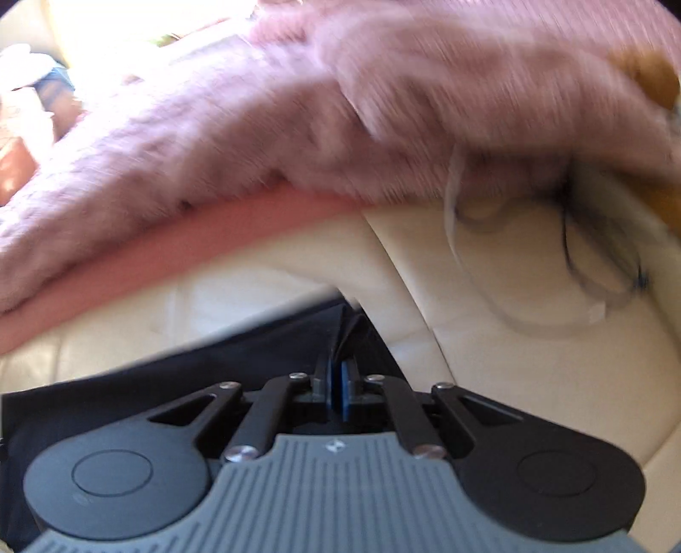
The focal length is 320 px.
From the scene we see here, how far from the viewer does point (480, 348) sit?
19.6 cm

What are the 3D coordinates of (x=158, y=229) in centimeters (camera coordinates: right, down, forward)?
(-21.9, -6.9, 33.7)

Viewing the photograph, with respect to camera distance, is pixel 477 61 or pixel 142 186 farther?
pixel 142 186

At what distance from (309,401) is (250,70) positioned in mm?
854

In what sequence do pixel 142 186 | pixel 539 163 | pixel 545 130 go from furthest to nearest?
pixel 142 186
pixel 539 163
pixel 545 130

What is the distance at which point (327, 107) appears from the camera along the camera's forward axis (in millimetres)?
263

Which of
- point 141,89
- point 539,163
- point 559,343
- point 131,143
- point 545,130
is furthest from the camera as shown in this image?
point 141,89

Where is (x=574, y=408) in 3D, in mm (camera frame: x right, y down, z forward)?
(154, 79, 153)

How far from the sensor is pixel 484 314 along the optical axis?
21.1 centimetres

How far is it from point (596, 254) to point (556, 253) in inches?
1.85

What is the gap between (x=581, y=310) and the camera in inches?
7.64

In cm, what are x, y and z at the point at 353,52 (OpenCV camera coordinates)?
(1.2, -17.7, 19.2)

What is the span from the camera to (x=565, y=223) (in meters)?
0.250

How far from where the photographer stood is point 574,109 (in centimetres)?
13.3

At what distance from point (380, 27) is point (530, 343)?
10.56 inches

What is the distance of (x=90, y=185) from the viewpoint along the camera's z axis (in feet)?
0.977

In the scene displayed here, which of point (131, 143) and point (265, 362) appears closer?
point (265, 362)

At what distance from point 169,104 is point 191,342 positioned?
66.0cm

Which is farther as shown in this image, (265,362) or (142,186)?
(142,186)

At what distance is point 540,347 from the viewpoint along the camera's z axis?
18.5 centimetres

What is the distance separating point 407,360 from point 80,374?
314mm

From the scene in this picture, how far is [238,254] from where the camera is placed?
0.982 feet

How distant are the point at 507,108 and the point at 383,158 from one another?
0.137m
